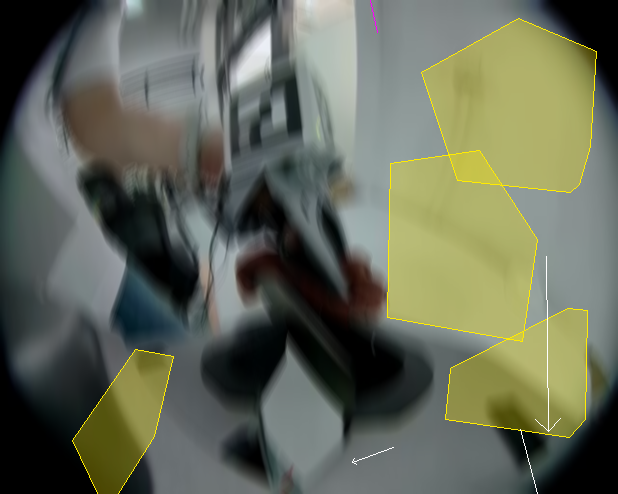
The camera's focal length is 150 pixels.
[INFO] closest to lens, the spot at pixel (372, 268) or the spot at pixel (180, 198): the spot at pixel (372, 268)
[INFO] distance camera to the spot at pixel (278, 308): 10 cm
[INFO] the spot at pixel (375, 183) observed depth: 55 cm
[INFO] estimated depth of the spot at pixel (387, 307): 22 cm
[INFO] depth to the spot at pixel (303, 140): 8 cm
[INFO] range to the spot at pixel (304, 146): 8 cm
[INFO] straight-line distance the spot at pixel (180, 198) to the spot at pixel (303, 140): 372 cm
